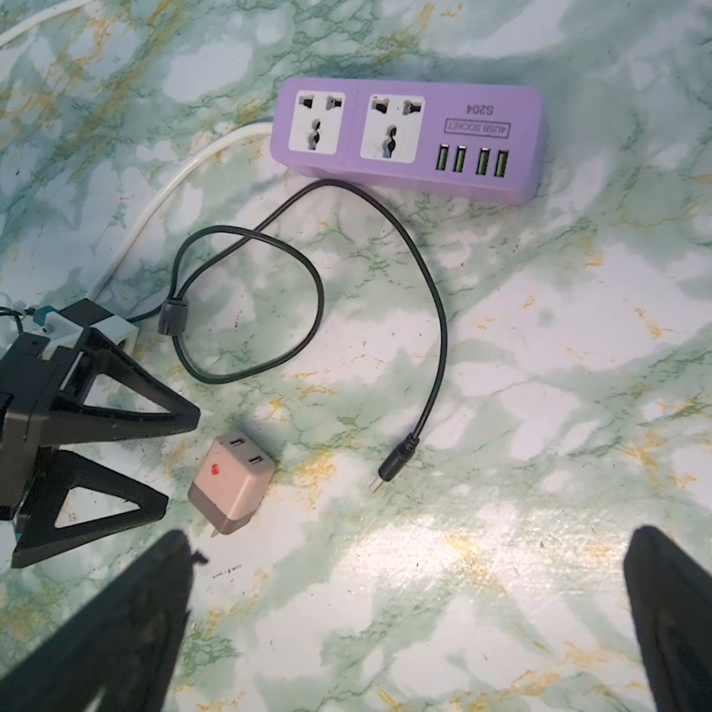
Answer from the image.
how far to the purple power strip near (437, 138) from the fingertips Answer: 18.7 centimetres
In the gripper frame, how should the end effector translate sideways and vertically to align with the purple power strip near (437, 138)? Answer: right by 1.9 centimetres and up by 5.1 centimetres
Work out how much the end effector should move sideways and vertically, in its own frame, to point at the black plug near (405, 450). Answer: right by 0.3 centimetres and down by 9.8 centimetres
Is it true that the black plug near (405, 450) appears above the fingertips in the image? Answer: yes
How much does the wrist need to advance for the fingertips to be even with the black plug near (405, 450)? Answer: 13.0 centimetres
